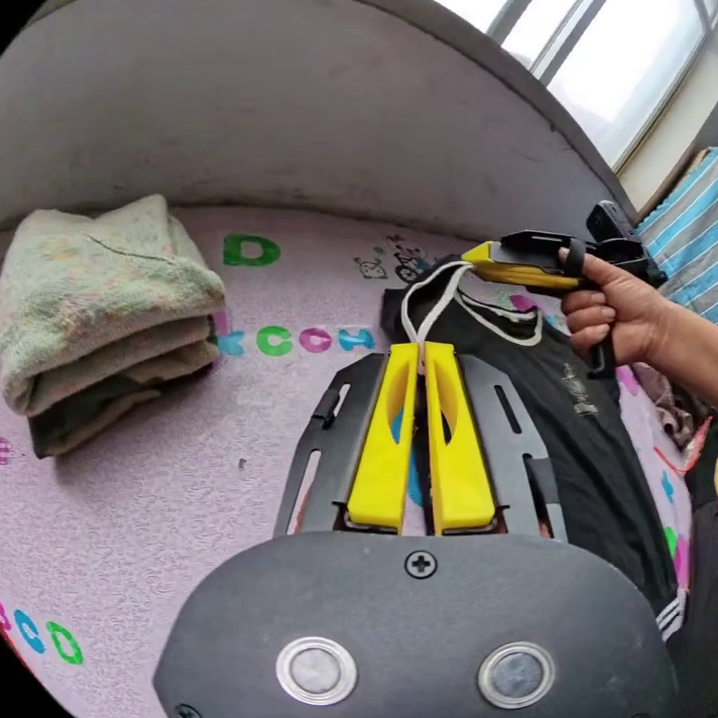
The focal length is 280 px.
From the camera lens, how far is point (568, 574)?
3.7cm

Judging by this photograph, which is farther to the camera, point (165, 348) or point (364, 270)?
point (364, 270)

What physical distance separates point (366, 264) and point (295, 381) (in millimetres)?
323

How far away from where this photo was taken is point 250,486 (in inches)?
11.29

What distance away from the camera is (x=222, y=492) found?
0.899 ft

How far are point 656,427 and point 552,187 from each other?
93.4cm

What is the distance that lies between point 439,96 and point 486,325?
1.803 feet

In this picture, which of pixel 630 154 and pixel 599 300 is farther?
pixel 630 154

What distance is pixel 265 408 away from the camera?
1.135 ft

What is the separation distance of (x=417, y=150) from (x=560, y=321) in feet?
2.152

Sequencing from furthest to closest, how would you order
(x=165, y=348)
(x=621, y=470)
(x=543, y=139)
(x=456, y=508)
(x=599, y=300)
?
(x=543, y=139) > (x=621, y=470) > (x=165, y=348) > (x=599, y=300) > (x=456, y=508)

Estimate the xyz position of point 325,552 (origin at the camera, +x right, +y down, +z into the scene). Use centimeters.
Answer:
(-0.9, 4.0, 5.2)

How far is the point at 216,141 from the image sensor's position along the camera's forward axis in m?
0.452

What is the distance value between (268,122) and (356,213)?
0.326 meters

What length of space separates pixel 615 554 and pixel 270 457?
60.3cm

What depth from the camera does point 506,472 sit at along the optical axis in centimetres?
6.5

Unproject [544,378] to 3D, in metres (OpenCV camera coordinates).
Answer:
(0.399, 0.046, 0.530)

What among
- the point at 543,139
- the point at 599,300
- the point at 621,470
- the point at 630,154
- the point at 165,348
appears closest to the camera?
the point at 599,300

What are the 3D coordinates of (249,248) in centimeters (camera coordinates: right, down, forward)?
(-21.7, -20.8, 51.1)

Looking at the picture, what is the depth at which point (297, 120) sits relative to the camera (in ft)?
1.525

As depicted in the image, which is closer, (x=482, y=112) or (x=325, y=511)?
(x=325, y=511)

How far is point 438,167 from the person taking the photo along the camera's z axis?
62.7 centimetres

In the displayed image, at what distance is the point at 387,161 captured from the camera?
591 millimetres
